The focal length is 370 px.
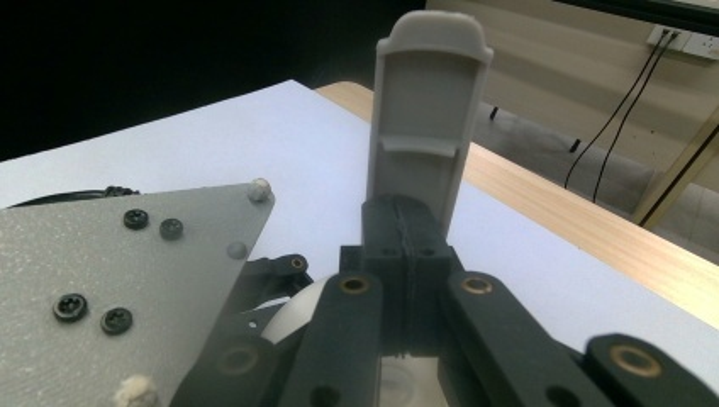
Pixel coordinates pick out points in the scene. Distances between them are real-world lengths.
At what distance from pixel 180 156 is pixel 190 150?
1.4 centimetres

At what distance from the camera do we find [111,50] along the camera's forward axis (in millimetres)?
580

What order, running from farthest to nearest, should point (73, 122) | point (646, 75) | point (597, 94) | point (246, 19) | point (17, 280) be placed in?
point (597, 94) > point (646, 75) > point (246, 19) > point (73, 122) > point (17, 280)

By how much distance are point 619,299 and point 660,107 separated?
1132 mm

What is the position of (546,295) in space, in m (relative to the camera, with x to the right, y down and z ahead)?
(0.133, 0.066, 0.260)

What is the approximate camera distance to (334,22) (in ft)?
2.985

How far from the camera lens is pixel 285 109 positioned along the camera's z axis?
44.1 centimetres

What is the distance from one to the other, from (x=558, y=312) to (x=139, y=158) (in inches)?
14.96

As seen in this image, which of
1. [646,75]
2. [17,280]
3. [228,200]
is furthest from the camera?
[646,75]

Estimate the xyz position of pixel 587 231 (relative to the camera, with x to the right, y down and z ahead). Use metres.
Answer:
(0.215, 0.027, 0.344)

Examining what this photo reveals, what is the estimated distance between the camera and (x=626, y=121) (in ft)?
3.764

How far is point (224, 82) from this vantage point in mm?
752

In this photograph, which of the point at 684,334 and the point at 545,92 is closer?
the point at 684,334

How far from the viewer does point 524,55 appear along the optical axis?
1247 millimetres

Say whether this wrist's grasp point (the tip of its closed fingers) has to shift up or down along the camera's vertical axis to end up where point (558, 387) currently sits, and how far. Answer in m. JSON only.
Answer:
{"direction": "down", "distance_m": 0.017}

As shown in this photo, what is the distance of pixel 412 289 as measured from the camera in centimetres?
7.8

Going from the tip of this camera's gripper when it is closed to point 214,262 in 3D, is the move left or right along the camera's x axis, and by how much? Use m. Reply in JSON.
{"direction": "left", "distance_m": 0.036}

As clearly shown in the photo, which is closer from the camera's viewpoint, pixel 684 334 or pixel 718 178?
pixel 684 334

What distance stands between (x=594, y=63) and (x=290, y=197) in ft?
3.943

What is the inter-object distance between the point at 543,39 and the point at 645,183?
2.695 feet

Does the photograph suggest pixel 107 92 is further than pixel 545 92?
No

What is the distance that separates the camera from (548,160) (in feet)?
5.362

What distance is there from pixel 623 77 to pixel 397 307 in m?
1.344

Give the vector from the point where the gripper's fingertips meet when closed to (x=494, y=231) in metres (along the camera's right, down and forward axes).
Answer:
(0.103, 0.017, 0.193)

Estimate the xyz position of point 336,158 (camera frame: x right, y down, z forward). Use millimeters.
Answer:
(-22, -45, 372)

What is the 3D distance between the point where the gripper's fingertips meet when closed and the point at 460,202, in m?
0.234

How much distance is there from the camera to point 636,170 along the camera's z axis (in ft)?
5.254
